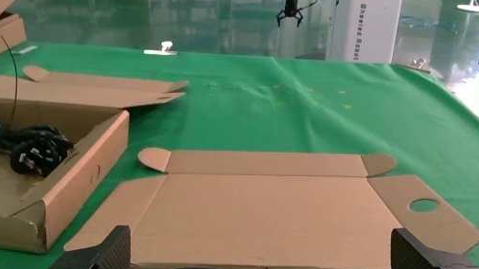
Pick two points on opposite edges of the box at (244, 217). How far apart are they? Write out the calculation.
Physical size ≈ 33.9 cm
Opposite edges: (93, 214), (468, 222)
Apparent size = √((468 − 93)² + (222 − 214)²) = 375 px
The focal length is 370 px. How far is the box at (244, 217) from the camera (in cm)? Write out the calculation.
Depth = focal length × physical size ÷ apparent size = 370 × 33.9 ÷ 375 = 33.4 cm
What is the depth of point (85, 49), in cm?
82.3
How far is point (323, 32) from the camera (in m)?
3.609
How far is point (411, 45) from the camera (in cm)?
322.9
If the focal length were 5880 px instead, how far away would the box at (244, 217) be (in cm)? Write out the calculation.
Depth = focal length × physical size ÷ apparent size = 5880 × 33.9 ÷ 375 = 531.6 cm
